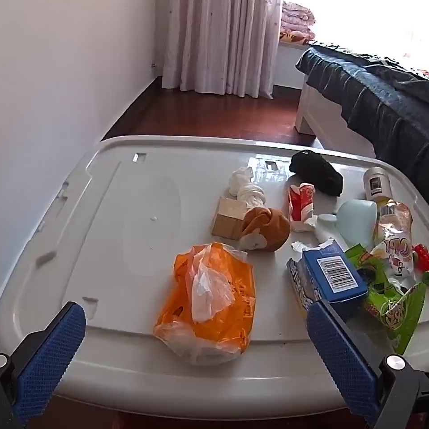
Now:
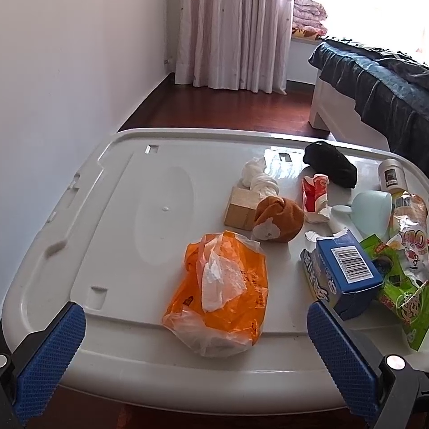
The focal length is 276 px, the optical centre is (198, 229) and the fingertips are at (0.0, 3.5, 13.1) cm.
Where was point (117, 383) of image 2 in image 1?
[110, 392]
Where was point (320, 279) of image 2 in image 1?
[306, 289]
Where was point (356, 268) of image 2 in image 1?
[342, 278]
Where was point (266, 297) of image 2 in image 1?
[253, 306]
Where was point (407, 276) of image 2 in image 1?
[391, 284]
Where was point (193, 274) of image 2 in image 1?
[183, 285]
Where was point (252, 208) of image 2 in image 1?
[239, 218]
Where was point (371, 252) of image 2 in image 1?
[355, 262]
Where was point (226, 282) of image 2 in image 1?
[214, 294]
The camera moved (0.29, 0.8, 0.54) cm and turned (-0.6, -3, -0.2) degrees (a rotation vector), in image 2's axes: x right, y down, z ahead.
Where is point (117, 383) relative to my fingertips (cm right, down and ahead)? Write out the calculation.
In image 1: (110, 392)
Lens distortion: too large to triangulate
Depth by eye ≈ 18.6 cm
Right of the camera ≈ -6.3 cm
Down from the camera ≈ 12.2 cm
From the fingertips = (right, down, depth) - fingertips = (-6.3, 12.2, 18.6) - (0.0, 3.5, 13.1) = (-6.3, 8.7, 5.5) cm
Would closing now pinch that exact spot? no
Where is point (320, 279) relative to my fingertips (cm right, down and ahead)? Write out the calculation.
In image 1: (306, 289)
Lens distortion: too large to triangulate
Depth by eye ≈ 22.7 cm
Right of the camera ≈ 11.0 cm
Down from the camera ≈ 4.5 cm
From the fingertips = (right, down, depth) - fingertips = (11.0, 4.5, 22.7) - (0.0, 3.5, 13.1) = (11.0, 1.0, 9.6) cm
Would closing now pinch that exact spot? no
